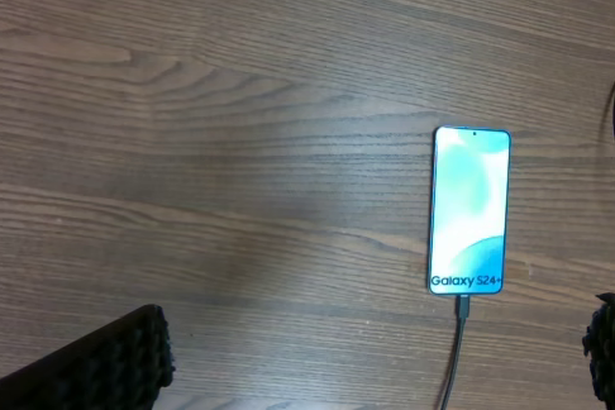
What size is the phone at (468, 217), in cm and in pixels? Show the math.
Real span ~ 15.6 cm
Endpoints: (465, 294), (473, 128)
Span in the image = sqrt((473 - 465)**2 + (294 - 128)**2) = 166 px
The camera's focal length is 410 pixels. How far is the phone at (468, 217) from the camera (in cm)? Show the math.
Depth = focal length * real span / span in the image = 410 * 15.6 / 166 = 38.5 cm
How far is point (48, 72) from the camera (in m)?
0.323
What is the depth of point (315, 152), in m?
0.365
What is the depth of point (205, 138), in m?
0.347
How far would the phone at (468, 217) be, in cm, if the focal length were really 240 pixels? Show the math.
Depth = focal length * real span / span in the image = 240 * 15.6 / 166 = 22.6 cm
